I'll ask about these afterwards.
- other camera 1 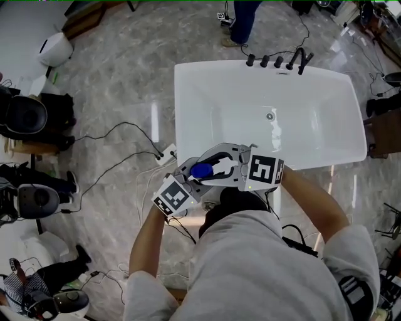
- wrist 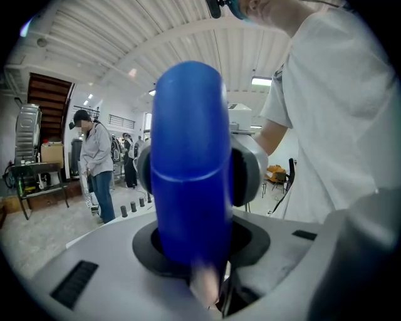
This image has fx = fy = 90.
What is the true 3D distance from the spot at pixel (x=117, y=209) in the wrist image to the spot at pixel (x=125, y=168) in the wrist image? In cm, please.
128 cm
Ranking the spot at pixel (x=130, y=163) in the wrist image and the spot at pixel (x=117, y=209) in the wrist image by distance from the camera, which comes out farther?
the spot at pixel (x=130, y=163) in the wrist image
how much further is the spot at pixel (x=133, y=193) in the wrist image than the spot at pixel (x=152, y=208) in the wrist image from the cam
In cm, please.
126 cm
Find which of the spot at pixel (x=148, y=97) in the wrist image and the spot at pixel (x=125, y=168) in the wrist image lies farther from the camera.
the spot at pixel (x=148, y=97) in the wrist image
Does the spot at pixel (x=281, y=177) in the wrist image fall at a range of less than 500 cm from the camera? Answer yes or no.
yes
